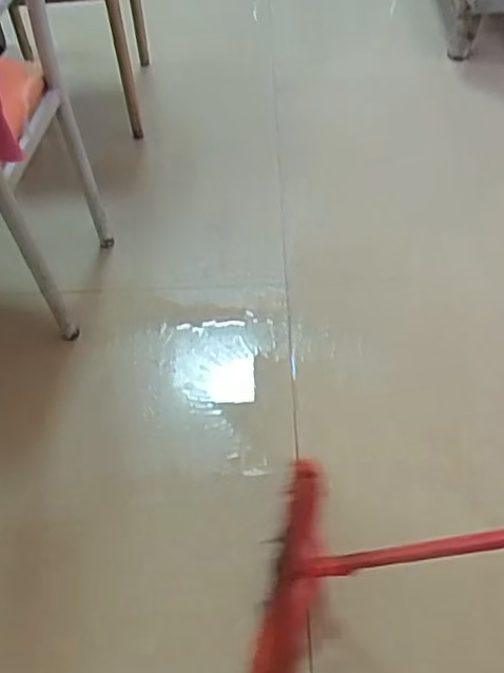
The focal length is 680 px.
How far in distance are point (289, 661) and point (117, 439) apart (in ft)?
1.552

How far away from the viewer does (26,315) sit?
1398 mm

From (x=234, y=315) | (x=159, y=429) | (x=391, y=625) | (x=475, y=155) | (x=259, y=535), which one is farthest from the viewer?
(x=475, y=155)

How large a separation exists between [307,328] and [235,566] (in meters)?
0.494

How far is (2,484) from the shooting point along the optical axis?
45.41 inches

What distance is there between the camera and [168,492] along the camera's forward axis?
3.798 feet

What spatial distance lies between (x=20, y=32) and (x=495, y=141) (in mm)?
1285

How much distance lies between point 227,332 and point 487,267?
62.9cm

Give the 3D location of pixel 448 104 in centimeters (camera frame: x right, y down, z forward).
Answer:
(50.6, -59.9, 180.5)

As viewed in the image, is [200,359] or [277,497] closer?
[277,497]

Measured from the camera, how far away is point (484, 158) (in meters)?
1.765

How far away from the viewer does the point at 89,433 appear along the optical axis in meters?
1.210

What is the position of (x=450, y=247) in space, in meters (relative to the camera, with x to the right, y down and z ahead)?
(0.455, -0.205, 1.602)

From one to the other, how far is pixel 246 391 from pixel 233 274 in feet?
0.949

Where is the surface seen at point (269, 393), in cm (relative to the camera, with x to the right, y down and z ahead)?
(3.2, 11.0, 129.4)

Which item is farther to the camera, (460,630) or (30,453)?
(30,453)

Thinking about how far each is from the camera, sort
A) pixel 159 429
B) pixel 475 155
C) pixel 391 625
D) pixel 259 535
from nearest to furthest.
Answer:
1. pixel 391 625
2. pixel 259 535
3. pixel 159 429
4. pixel 475 155

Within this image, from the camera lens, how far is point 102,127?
1684 mm

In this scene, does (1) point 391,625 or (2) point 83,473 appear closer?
(1) point 391,625

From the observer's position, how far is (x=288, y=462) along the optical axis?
1.164m

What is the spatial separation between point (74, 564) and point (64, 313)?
47.7cm

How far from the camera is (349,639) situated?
99.2 cm

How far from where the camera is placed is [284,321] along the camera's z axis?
4.535 ft
